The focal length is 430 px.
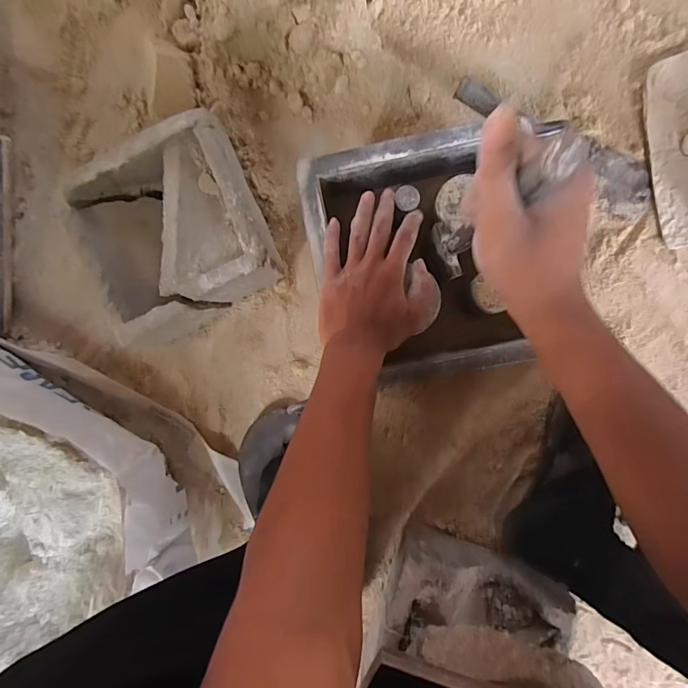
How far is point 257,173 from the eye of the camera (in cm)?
55.1

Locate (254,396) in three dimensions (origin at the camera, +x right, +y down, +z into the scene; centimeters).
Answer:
(-12.1, 7.1, 58.1)

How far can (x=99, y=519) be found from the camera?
547mm

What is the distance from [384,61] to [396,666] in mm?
630

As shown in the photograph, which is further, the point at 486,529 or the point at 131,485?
the point at 486,529

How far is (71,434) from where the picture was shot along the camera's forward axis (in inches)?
19.81

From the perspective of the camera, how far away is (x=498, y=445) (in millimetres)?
567

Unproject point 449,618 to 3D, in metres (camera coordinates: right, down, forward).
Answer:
(0.119, 0.310, 0.487)

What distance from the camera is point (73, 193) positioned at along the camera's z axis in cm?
49.0

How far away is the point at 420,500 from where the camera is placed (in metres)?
0.579

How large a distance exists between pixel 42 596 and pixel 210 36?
2.426 ft

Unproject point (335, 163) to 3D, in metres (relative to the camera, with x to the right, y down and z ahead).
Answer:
(-0.009, -0.182, 0.435)

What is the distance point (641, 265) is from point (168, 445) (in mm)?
658

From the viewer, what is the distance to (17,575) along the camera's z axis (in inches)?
23.05

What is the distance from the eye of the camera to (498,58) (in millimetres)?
535

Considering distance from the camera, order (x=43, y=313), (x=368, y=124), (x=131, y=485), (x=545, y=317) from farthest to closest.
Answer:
(x=43, y=313)
(x=368, y=124)
(x=131, y=485)
(x=545, y=317)

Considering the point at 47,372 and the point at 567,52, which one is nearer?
the point at 567,52

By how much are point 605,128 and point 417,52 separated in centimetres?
24.8

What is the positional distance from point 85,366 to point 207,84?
39.6 centimetres

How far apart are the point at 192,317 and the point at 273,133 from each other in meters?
0.260

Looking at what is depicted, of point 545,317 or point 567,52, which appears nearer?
point 545,317

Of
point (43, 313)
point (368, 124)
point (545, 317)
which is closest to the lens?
point (545, 317)

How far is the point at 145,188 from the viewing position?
0.530 m
